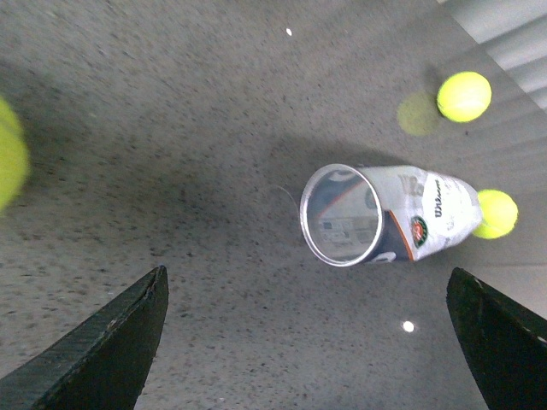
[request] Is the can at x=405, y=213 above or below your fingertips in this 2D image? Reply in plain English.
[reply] In the 2D image, the can at x=405, y=213 is above the fingertips.
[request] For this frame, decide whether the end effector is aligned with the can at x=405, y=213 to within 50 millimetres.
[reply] nope
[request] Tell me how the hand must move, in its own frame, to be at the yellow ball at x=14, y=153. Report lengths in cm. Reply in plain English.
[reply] The hand-frame displacement from the fingertips to the yellow ball at x=14, y=153 is 10.9 centimetres left, 2.3 centimetres up and 4.8 centimetres forward.
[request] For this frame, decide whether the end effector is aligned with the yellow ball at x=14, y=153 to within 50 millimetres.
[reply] nope
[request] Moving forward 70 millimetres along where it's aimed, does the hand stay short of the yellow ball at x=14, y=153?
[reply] nope
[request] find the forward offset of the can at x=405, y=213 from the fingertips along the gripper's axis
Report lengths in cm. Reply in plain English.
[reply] The fingertips would come level with the can at x=405, y=213 after a forward move of 14.2 centimetres.
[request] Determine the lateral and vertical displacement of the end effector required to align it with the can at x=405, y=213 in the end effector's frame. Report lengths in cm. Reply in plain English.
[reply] In the gripper's frame, pointing the fingers straight at the can at x=405, y=213 calls for a shift of 9.0 centimetres right and 6.0 centimetres down.
